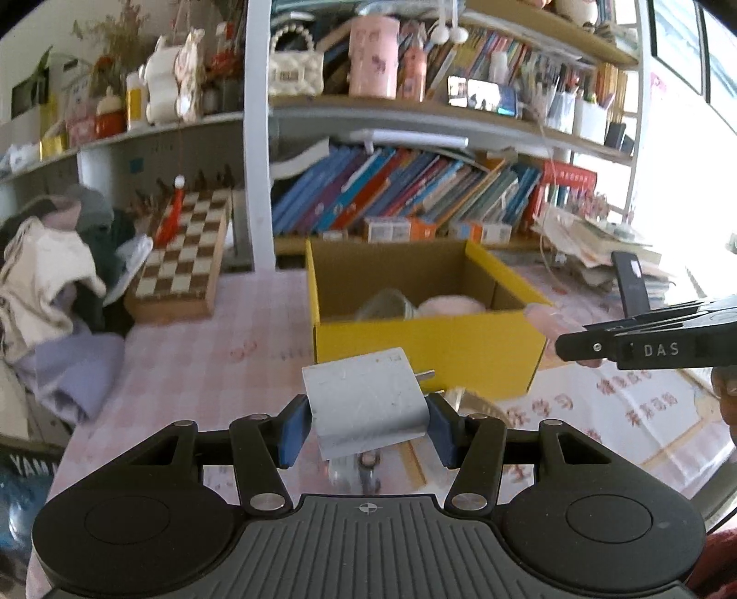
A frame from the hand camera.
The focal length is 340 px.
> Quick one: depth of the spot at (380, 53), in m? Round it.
It's roughly 0.47m from the lens.
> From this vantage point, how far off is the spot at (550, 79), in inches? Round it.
About 21in from the camera.
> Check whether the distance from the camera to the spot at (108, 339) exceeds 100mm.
Yep
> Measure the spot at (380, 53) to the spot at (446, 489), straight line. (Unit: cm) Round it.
I'd say 64cm.
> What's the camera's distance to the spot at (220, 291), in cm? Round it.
Depth: 57cm.
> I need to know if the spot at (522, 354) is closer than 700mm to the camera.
Yep
